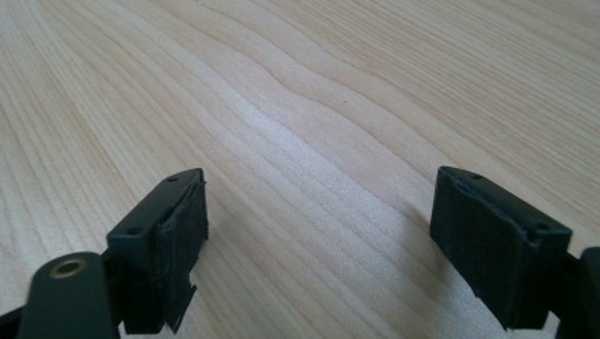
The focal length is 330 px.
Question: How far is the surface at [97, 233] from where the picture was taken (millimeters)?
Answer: 103

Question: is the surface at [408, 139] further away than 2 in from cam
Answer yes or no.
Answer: Yes.

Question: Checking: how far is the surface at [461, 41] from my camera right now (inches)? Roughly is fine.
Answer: 6

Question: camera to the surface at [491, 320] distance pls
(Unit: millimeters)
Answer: 95

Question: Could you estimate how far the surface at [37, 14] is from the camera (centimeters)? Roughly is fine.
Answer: 15

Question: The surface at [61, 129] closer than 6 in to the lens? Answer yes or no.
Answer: Yes.

